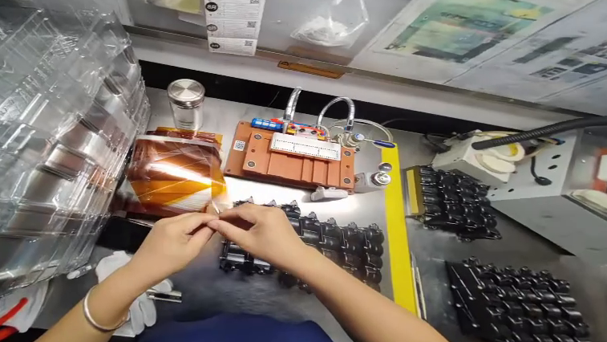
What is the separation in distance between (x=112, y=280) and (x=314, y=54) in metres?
0.568

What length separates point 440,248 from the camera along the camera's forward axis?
782 mm

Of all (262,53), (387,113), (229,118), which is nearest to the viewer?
(262,53)

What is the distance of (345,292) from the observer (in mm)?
322

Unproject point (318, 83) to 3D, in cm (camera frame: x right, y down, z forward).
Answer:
(3.6, -26.7, 58.3)

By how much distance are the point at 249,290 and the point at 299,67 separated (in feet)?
2.077

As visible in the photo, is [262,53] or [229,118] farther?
[229,118]

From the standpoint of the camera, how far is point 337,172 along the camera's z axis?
2.112ft

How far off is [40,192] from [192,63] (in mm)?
437

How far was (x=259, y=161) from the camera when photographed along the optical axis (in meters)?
0.571

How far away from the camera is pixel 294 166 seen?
606mm

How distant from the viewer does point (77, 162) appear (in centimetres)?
27.5

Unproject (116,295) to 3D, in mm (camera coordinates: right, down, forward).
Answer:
(-191, 172, 246)

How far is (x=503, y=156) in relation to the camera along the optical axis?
32.40 inches

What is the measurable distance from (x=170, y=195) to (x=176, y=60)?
15.40 inches

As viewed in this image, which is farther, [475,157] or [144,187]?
[475,157]

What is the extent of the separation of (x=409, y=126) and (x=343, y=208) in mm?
771

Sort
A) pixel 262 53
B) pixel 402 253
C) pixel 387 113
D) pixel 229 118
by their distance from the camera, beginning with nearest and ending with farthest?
pixel 262 53
pixel 229 118
pixel 402 253
pixel 387 113

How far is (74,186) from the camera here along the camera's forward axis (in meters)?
0.282

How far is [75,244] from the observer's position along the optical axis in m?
0.348

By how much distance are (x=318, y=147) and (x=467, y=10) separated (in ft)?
1.246

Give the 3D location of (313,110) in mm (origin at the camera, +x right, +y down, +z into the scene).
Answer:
(26, -216, 682)
